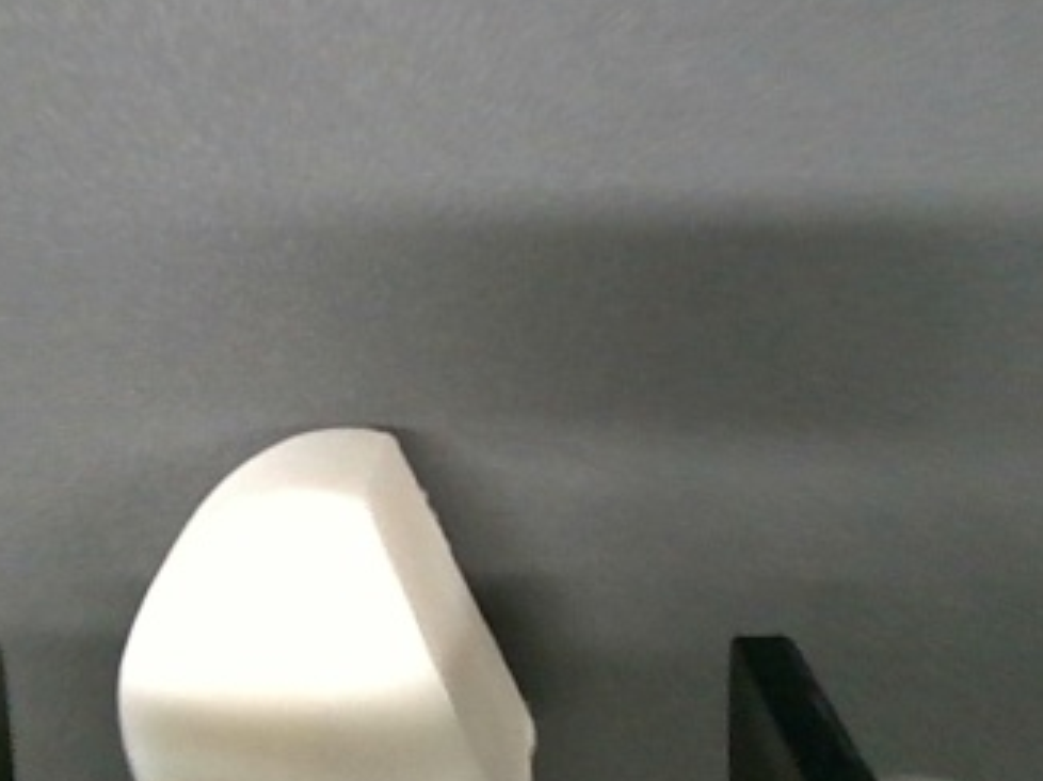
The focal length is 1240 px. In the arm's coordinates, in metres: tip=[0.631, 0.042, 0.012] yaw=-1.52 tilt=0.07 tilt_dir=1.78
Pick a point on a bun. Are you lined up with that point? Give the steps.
Bun: at (324, 737)
Going straight down, the gripper lands at: (373, 722)
Error right in the image ≈ -0.003 m
Error up in the image ≈ 0.008 m
Image right, in the arm's axes = (cos(yaw), sin(yaw)) = (cos(-1.52), sin(-1.52)) = (0.051, -0.999)
Image up, in the arm's axes = (-sin(yaw), cos(yaw)) = (0.999, 0.051)
Move = error right × image right + error up × image up = -0.003 × (0.051, -0.999) + 0.008 × (0.999, 0.051) = (0.008, 0.003) m
Goal = tip + move = (0.631, 0.042) + (0.008, 0.003) = (0.639, 0.045) m
Distance to move = √(0.008² + 0.003²) = 0.009 m
Lined up (within 0.02 m)? 0.009 < 0.02, so yes
